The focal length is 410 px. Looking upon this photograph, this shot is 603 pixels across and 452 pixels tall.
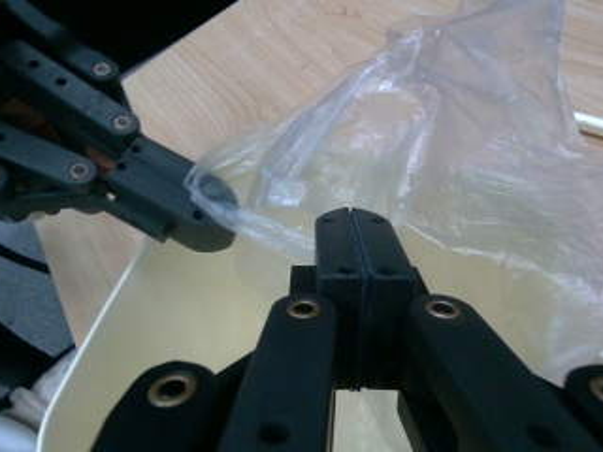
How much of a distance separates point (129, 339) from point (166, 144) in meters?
0.283

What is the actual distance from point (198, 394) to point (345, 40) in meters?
0.435

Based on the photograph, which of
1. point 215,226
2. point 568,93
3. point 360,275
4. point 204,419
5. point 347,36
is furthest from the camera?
point 347,36

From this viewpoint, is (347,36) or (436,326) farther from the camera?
(347,36)

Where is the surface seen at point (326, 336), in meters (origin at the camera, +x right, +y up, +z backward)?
(0.004, -0.017, -0.065)

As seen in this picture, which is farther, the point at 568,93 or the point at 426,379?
the point at 568,93

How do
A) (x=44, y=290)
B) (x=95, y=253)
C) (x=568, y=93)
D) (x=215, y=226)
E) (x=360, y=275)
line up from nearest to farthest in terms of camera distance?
(x=360, y=275) < (x=215, y=226) < (x=568, y=93) < (x=95, y=253) < (x=44, y=290)

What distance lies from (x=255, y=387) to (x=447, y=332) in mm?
32

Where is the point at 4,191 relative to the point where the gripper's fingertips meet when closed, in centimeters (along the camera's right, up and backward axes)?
(-9.7, 1.7, -0.8)

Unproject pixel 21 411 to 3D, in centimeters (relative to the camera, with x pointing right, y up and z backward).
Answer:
(-25.4, -16.8, -37.3)

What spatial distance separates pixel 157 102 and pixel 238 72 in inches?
3.87

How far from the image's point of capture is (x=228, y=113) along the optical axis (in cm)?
42.1

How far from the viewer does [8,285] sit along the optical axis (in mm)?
1192

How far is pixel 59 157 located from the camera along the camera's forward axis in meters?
0.125

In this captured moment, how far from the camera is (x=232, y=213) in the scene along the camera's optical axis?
111 millimetres

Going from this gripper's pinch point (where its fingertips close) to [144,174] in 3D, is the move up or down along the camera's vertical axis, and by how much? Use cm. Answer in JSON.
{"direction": "up", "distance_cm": 2.2}

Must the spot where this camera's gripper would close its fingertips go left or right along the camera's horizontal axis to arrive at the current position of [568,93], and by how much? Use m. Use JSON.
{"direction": "right", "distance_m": 0.205}

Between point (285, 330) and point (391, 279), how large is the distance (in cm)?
2.4

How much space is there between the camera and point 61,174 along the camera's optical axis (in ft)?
0.401

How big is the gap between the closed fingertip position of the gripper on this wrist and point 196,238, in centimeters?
4.1

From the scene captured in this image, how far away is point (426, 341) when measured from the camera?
0.065 meters

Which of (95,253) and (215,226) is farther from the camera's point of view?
(95,253)

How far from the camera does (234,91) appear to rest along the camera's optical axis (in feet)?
1.429

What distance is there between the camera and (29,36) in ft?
0.460

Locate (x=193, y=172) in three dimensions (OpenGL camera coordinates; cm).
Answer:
(-3.4, 1.7, -13.1)

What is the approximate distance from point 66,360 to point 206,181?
0.370m

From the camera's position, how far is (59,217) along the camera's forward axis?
1.363ft
